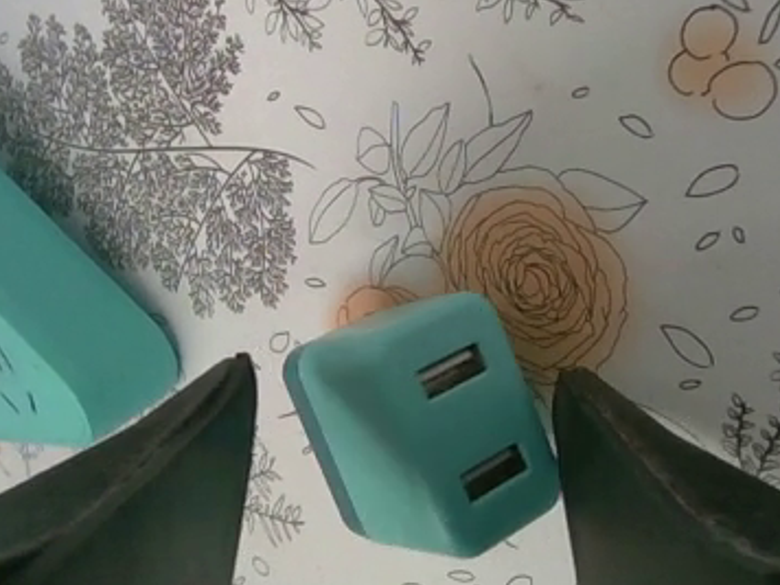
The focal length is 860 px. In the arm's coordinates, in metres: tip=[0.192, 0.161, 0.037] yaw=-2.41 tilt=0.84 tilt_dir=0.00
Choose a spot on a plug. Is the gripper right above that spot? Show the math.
Plug: at (421, 419)
Where the gripper would land: (404, 383)
Error right in the picture ≈ 0.010 m
Error up in the picture ≈ 0.001 m
Picture right, in the arm's axes = (cos(yaw), sin(yaw)) = (cos(-2.41), sin(-2.41)) = (-0.744, -0.668)
Picture up, in the arm's axes = (-sin(yaw), cos(yaw)) = (0.668, -0.744)
Move = error right × picture right + error up × picture up = 0.010 × (-0.744, -0.668) + 0.001 × (0.668, -0.744) = (-0.007, -0.007) m
Goal = tip + move = (0.192, 0.161) + (-0.007, -0.007) = (0.185, 0.154) m
Length of the move = √((-0.007)² + (-0.007)²) = 0.010 m
Lined up (within 0.02 m)? 0.010 < 0.02, so yes
